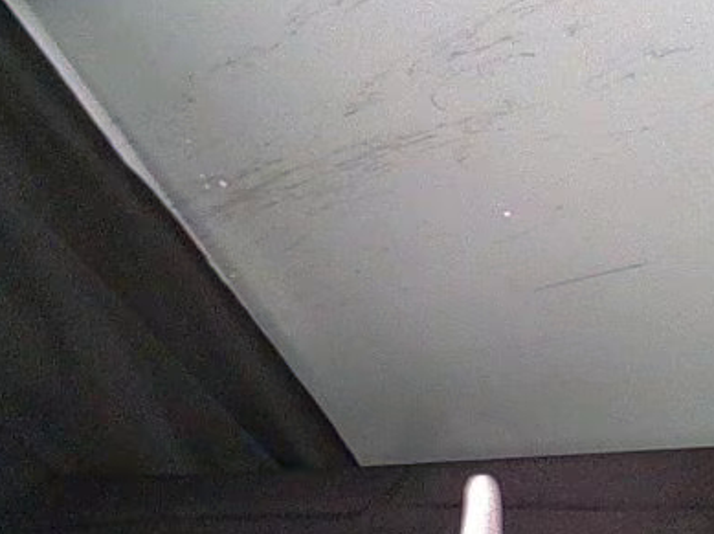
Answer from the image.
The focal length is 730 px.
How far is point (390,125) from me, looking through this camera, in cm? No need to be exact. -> 73 cm.
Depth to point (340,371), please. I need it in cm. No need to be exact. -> 99 cm or so.
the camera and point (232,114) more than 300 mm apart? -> yes
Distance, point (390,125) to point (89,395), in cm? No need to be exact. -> approx 52 cm
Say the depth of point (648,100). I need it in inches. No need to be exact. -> About 23 in.
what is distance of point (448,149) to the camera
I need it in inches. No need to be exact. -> 28 in.
